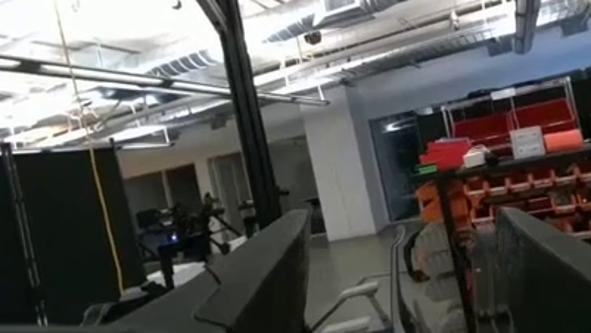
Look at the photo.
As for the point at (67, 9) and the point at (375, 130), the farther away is the point at (375, 130).
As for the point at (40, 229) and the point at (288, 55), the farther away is the point at (288, 55).
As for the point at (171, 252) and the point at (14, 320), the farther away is the point at (171, 252).
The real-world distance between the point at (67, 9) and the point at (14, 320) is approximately 241 cm.
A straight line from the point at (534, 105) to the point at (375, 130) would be 187 cm long.
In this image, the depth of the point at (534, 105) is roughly 435 cm.
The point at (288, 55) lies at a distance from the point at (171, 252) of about 248 cm.
